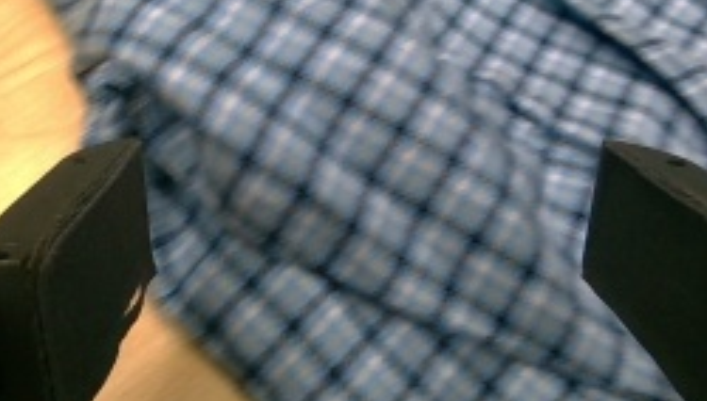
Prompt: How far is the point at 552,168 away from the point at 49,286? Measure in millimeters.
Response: about 108 mm

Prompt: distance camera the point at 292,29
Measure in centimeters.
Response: about 11.4 cm

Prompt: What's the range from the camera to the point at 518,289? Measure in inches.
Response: about 4.6 in

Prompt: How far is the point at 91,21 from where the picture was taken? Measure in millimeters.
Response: about 113 mm

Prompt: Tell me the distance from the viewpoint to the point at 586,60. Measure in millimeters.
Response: about 149 mm

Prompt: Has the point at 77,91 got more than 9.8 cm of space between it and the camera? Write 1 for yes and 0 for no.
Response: 1

